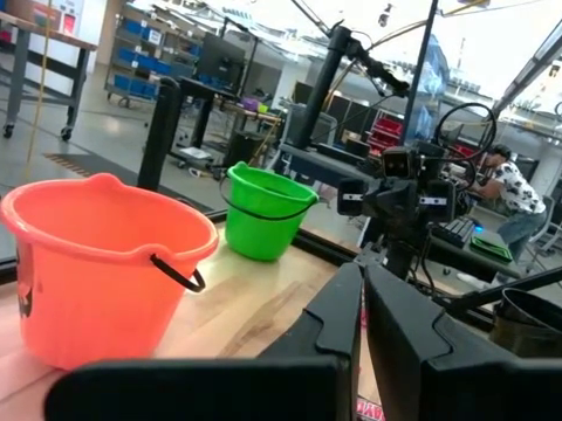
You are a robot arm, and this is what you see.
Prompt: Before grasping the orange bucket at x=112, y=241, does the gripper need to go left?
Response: yes

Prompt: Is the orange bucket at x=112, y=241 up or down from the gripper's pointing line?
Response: down

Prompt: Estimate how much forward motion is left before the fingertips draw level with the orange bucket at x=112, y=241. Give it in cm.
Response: 27 cm

